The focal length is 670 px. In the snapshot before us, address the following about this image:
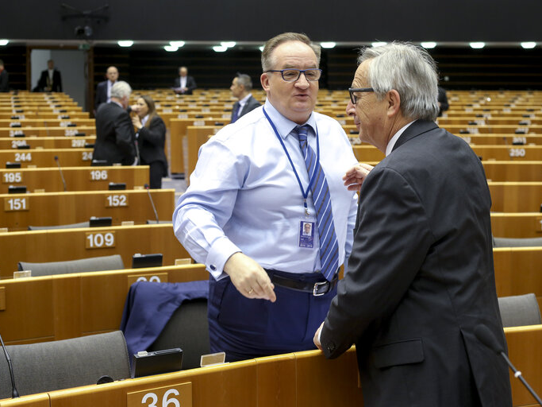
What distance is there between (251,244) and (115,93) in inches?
190

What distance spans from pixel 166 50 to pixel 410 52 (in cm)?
1949

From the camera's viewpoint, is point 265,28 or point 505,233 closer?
point 505,233

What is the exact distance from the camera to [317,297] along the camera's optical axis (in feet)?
5.97

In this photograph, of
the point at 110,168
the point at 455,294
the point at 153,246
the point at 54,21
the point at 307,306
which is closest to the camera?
the point at 455,294

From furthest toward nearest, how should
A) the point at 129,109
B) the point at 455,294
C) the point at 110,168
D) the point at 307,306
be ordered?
the point at 129,109
the point at 110,168
the point at 307,306
the point at 455,294

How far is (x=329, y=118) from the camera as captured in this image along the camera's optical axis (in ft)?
6.62

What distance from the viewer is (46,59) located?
2085cm

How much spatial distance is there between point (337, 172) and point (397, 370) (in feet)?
2.50

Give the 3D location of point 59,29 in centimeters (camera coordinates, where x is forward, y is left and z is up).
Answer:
(1551, 493, 405)

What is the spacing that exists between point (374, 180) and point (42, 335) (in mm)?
2136

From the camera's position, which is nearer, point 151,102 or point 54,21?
point 151,102

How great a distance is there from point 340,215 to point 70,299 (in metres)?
1.53

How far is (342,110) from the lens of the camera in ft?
39.6

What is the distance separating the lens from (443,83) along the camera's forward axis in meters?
20.8

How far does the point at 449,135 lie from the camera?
1405mm

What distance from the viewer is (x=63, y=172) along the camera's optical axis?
5822mm

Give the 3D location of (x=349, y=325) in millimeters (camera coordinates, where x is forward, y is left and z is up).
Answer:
(1307, -154, -238)

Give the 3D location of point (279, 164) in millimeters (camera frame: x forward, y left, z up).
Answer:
(1814, -24, 107)

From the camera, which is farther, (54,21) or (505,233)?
(54,21)

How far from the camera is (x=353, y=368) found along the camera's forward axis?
162 cm

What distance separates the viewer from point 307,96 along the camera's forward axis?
1.88m

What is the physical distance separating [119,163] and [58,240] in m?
2.65
